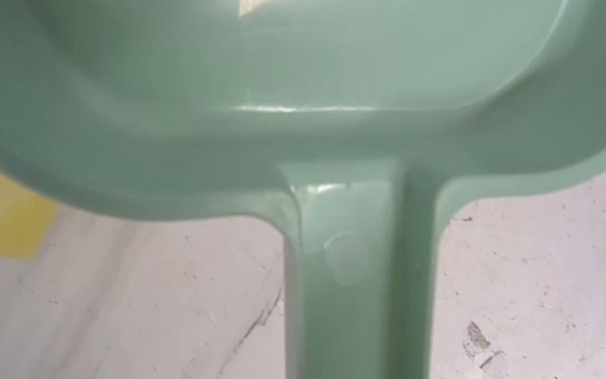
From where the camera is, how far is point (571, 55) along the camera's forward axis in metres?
0.096

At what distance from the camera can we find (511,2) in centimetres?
9.7

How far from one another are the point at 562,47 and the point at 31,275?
0.422 metres

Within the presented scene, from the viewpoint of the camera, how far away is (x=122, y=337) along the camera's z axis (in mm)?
367

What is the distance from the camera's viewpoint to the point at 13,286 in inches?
15.39

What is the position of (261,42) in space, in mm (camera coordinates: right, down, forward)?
(-8, -27, 89)

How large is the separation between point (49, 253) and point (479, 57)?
1.281ft

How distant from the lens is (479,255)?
1.039ft

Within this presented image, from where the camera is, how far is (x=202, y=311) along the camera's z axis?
0.355 m

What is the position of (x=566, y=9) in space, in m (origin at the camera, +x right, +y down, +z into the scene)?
(0.057, -0.036, 0.099)

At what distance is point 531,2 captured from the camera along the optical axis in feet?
0.321

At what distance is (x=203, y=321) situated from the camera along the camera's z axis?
1.162 ft

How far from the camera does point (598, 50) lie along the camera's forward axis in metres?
0.093

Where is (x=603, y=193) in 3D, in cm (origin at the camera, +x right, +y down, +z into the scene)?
(20.1, 0.3, 30.3)

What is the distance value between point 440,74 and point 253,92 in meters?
0.041
